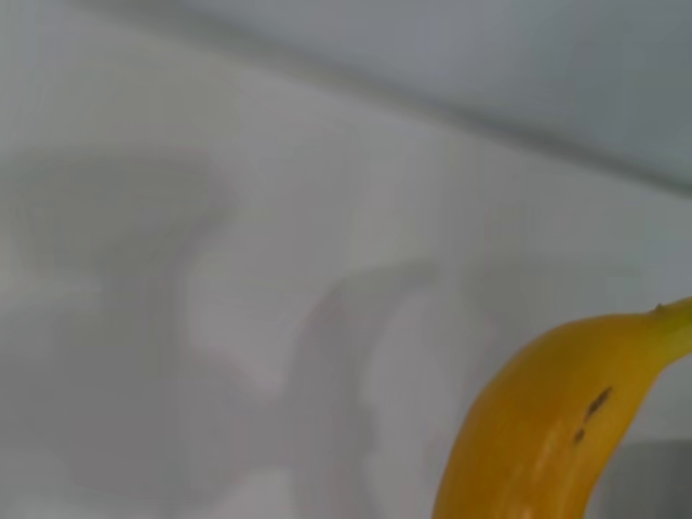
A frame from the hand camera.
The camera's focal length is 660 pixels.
Operator: Tell me if pixel 109,165 is nearer to the camera than 0.52 m. Return a boolean.
Robot: true
Operator: Tell me if pixel 409,298 is nearer to the camera than 0.6 m. Return a boolean.
Robot: true
Operator: Tell me if pixel 48,64 is nearer to the camera than 0.1 m. Return a boolean.
Robot: false
Operator: Tell me if pixel 85,302 is nearer to the camera than 0.55 m. Return a boolean.
Robot: true
Operator: Tell me if pixel 145,210 is nearer to the camera than 0.65 m. Return a boolean.
Robot: true
